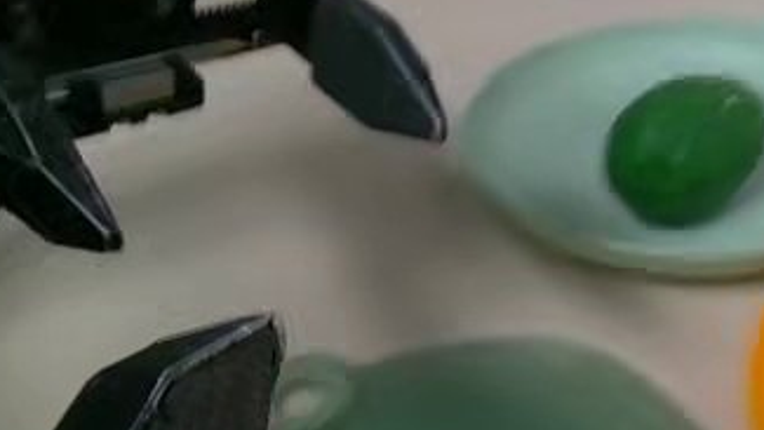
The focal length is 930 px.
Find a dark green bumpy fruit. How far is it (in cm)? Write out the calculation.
Location: (687, 144)
Opposite edges: (628, 205), (746, 87)
Apparent span = sqrt((746 - 628)^2 + (205 - 87)^2) = 167 px
True span ≈ 6.5 cm
Depth = focal length * true span / apparent span = 930 * 6.5 / 167 = 36.2 cm
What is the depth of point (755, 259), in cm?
33.2
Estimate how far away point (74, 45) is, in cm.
21.8
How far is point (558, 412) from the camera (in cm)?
29.4
